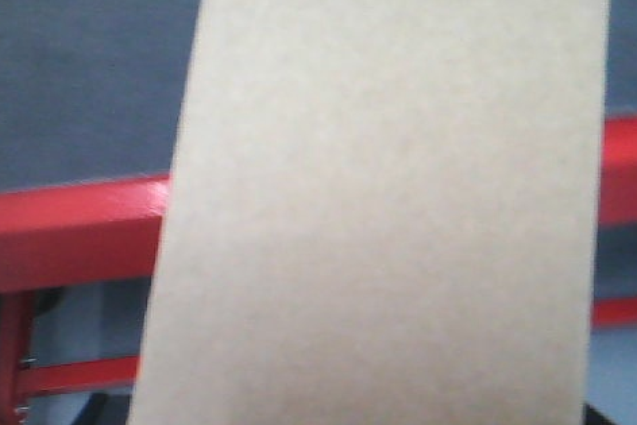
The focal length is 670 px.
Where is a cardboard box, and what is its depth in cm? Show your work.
Position in the image: (374, 290)
Opposite edges: (157, 261), (592, 291)
Apparent size = √((592 − 157)² + (291 − 261)²) = 436 px
True size ≈ 5.6 cm
Depth = focal length × true size ÷ apparent size = 670 × 5.6 ÷ 436 = 8.6 cm
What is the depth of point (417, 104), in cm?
8.6
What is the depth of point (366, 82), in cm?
8.8
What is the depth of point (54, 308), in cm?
109.3
